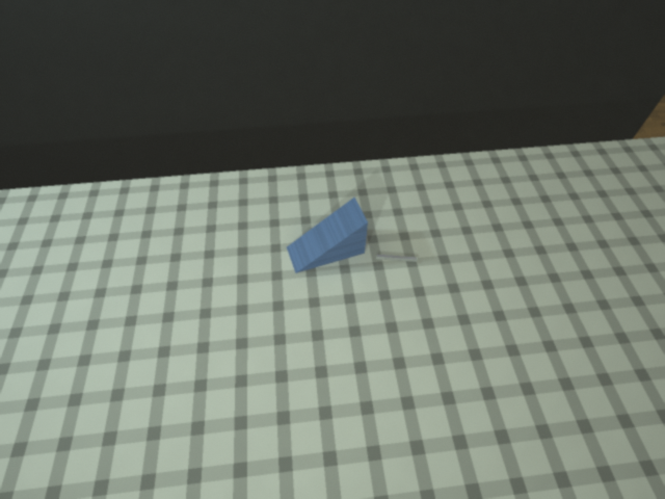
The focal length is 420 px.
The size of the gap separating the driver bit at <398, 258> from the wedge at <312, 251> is 0.6 inches.
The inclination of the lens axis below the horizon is 54 degrees.
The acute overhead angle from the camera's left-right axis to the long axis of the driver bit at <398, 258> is 5 degrees.
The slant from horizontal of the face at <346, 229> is 34 degrees.
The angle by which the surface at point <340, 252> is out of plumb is 0 degrees.
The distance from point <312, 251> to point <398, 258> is 4.1 inches.
